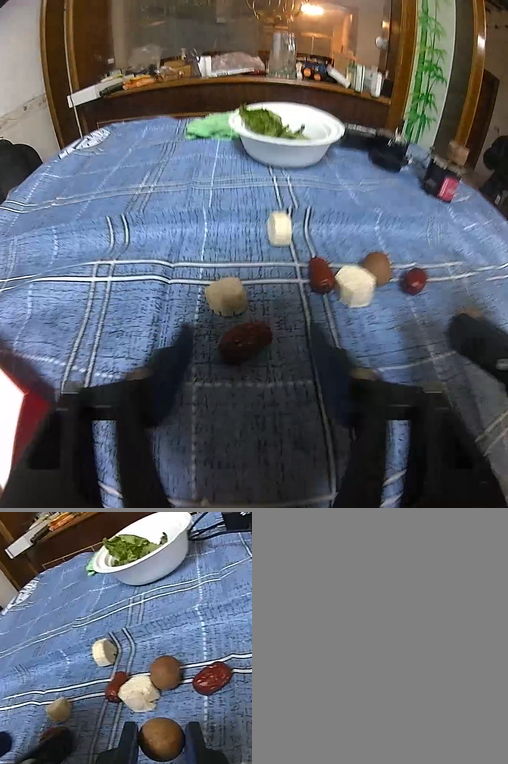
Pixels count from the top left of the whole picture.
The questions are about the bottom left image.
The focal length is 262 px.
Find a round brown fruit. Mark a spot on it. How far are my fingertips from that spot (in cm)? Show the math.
Where the fingertips would meet: pixel (161, 737), depth ≈ 12.9 cm
Round brown fruit: pixel (161, 738), depth ≈ 11.2 cm
Forward = object depth − fingertip depth = 11.2 − 12.9 = -1.7 cm
Right of the fingertips ≈ 0.0 cm
Down from the fingertips ≈ -0.4 cm
Total distance = √(forward² + right² + down²) = √((-1.7)² + 0.0² + (-0.4)²) = 1.7 cm
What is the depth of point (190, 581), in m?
0.293
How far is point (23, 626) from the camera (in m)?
0.450
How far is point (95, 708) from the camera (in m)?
0.215
